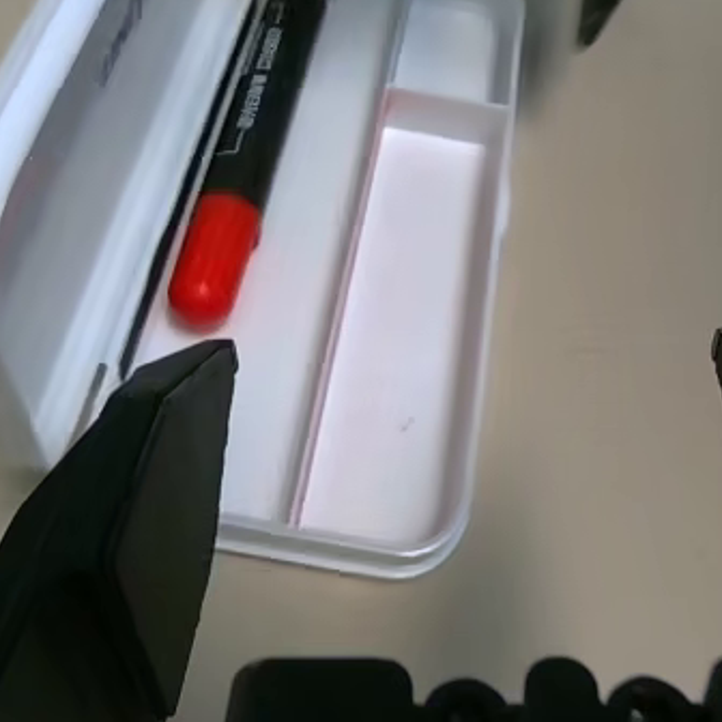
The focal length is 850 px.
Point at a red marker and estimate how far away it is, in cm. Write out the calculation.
Position in the image: (224, 230)
Endpoints: (217, 140), (276, 160)
Apparent span = √((276 - 217)² + (160 - 140)²) = 62 px
Physical span ≈ 1.6 cm
Distance from the camera = focal length × physical span / apparent span = 850 × 1.6 / 62 = 21.9 cm
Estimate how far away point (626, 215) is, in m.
0.26
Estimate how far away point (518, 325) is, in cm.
23.1
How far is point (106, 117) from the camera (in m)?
0.18
